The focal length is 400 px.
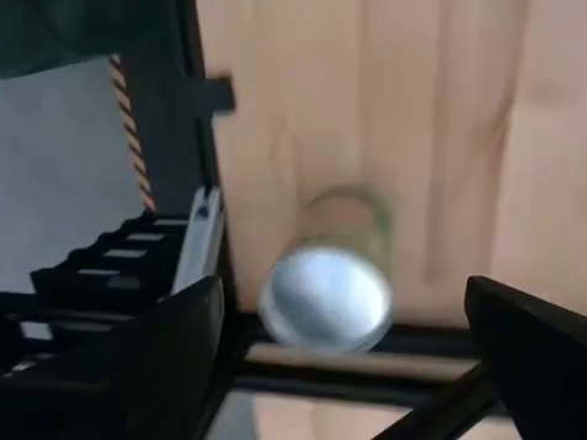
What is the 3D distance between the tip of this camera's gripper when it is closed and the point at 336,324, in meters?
0.10

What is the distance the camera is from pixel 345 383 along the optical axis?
1.083 ft

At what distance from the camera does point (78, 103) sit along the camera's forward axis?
129.4 cm

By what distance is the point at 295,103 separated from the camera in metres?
0.27

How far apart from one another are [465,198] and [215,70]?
18.8 cm

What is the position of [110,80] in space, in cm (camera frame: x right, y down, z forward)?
(-54.5, -41.8, 121.6)

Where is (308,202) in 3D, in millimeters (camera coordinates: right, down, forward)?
(12, -13, 291)

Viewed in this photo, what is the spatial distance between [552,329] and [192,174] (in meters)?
0.27

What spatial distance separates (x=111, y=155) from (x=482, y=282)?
1.42 meters

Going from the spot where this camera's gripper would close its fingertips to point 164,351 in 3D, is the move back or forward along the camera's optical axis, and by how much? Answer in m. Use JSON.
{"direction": "back", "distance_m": 0.033}

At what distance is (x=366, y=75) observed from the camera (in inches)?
9.74

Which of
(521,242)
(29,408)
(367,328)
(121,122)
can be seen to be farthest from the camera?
(121,122)

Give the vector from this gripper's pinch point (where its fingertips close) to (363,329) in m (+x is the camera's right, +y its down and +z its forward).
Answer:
(0.020, 0.037, 0.094)

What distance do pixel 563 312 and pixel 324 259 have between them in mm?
121

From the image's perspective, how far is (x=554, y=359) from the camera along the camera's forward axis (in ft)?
0.24

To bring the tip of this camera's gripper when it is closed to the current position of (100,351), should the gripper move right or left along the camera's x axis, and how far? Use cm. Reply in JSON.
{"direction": "left", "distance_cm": 4.7}

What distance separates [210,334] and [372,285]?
11.1 centimetres

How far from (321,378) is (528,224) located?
20.4 centimetres

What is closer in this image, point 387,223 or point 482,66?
point 482,66

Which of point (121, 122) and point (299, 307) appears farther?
point (121, 122)

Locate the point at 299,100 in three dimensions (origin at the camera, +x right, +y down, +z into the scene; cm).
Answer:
(0.4, -7.9, 26.4)

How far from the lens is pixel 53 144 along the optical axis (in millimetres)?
1391

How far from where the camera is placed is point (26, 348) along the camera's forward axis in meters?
0.41

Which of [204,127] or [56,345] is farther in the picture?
[56,345]

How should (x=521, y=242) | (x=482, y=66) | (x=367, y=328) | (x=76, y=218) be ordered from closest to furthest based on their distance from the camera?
(x=367, y=328) < (x=482, y=66) < (x=521, y=242) < (x=76, y=218)

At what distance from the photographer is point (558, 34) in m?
0.21

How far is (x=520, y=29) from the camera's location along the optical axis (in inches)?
8.56
